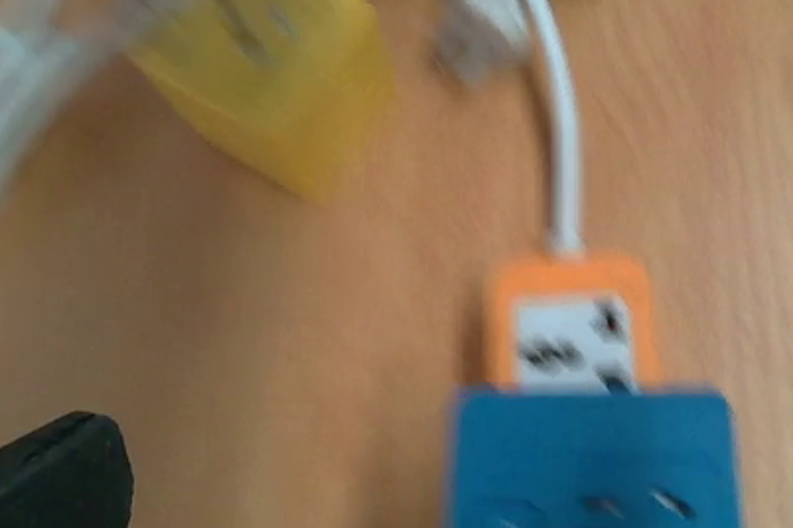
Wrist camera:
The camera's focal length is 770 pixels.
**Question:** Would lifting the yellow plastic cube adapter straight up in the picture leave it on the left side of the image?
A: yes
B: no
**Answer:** A

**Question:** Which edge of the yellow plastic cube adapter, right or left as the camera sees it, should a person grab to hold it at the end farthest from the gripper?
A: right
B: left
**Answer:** B

